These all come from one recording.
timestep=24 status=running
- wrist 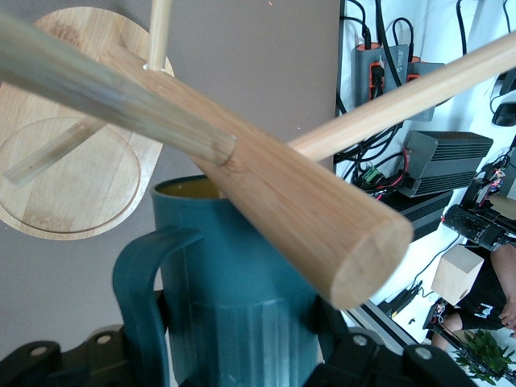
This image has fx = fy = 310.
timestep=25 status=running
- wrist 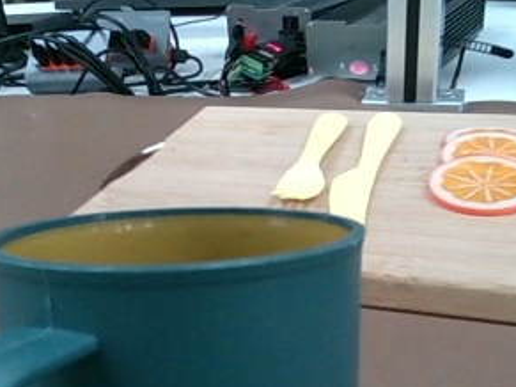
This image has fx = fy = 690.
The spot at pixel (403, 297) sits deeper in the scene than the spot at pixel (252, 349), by 199 mm.
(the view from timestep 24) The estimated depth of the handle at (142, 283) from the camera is 93 mm.
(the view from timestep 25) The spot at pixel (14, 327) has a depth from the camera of 105 mm.
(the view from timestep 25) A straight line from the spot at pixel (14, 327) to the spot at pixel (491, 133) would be 381 mm long.
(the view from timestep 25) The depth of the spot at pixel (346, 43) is 689 mm.
